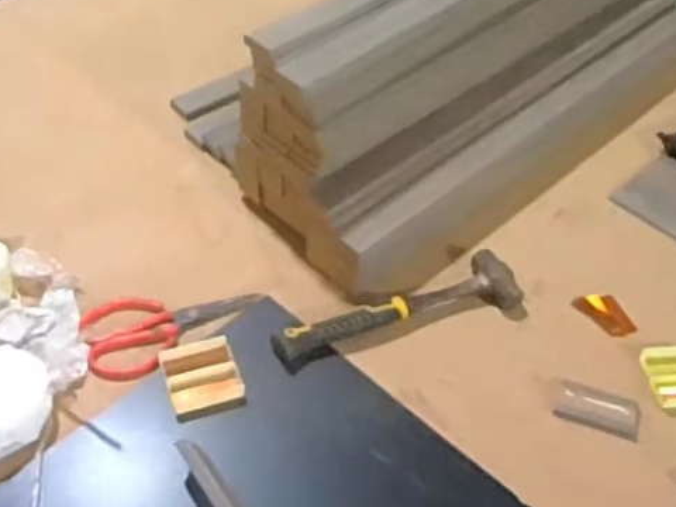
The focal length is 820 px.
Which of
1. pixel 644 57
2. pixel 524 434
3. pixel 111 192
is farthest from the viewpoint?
pixel 644 57

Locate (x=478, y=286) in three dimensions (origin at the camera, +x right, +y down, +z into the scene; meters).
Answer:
(0.152, 0.036, 0.889)

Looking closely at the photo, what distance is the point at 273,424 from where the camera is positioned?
0.774 meters

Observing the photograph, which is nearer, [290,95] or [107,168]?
[290,95]

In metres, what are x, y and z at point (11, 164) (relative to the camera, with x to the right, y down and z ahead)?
(-0.414, -0.114, 1.023)

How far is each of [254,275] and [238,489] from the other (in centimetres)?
25.7

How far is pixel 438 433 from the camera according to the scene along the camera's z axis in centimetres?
77.9

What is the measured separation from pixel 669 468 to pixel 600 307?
0.641 ft

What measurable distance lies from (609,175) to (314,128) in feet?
1.395

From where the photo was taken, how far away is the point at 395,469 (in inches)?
29.83

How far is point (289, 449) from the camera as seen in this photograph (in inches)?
29.93

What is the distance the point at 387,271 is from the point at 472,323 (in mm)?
105

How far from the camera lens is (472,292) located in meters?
0.886

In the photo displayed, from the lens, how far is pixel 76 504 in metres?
0.698

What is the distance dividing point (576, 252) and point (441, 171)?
0.183 metres

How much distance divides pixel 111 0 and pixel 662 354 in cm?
93.5

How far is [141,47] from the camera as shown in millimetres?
1186

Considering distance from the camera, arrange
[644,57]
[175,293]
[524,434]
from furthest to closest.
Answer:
[644,57]
[175,293]
[524,434]

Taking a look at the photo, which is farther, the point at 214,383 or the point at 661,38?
the point at 661,38

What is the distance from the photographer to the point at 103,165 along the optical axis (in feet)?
3.358

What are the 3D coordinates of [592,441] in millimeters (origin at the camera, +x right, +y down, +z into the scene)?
(240, 178, 776)

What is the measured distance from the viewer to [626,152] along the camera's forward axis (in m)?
1.054

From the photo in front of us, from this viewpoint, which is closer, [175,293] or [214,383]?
[214,383]
